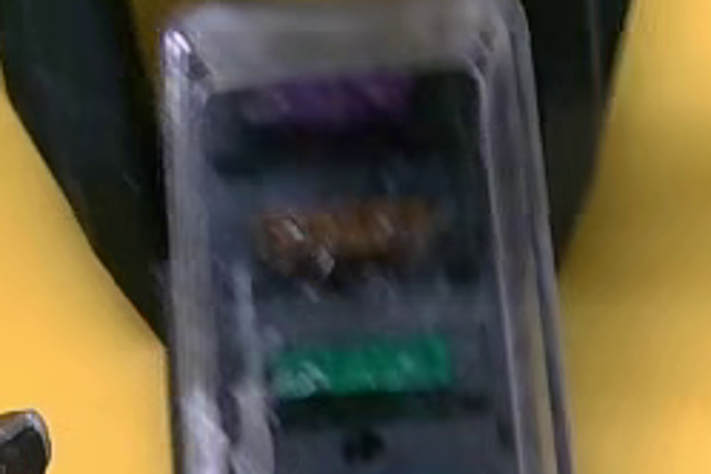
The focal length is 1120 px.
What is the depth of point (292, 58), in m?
0.123
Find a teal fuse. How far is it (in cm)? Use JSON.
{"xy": [389, 364], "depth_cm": 12.2}
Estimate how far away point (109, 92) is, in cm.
13.6
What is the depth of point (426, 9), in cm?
12.1
